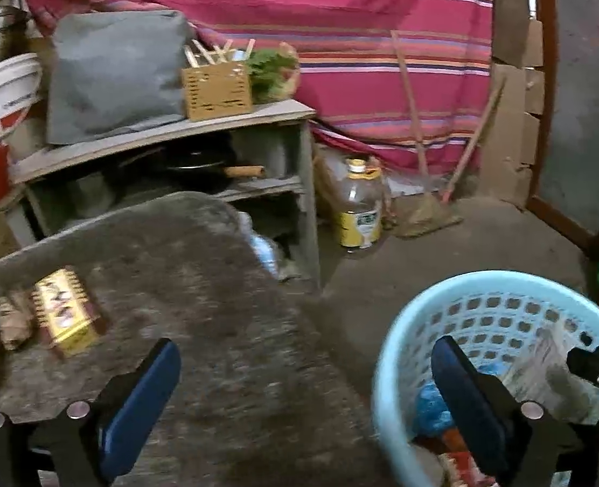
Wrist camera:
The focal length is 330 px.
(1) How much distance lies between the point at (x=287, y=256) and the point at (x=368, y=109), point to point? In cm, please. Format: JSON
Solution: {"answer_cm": 64.3}
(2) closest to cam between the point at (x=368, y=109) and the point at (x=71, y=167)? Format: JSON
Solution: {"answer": "point at (x=71, y=167)"}
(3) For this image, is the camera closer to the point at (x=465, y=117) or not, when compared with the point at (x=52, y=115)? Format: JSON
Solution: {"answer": false}
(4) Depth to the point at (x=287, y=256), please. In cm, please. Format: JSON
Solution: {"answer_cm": 110.8}
